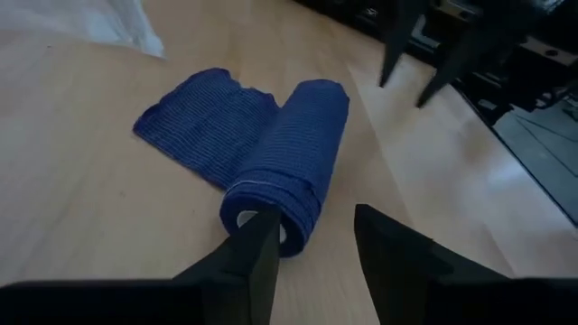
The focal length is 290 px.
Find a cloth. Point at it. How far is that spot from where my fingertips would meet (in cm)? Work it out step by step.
Where the fingertips would meet: at (317, 216), depth ≈ 11.0 cm
Cloth: at (259, 148), depth ≈ 13.2 cm
Ahead = object depth − fingertip depth = 13.2 − 11.0 = 2.2 cm
Right of the fingertips ≈ -2.4 cm
Down from the fingertips ≈ -2.7 cm
Total distance = √(ahead² + right² + down²) = √(2.2² + (-2.4)² + (-2.7)²) = 4.2 cm
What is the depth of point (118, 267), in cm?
10.4
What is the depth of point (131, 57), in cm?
18.3
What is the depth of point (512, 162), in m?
0.362
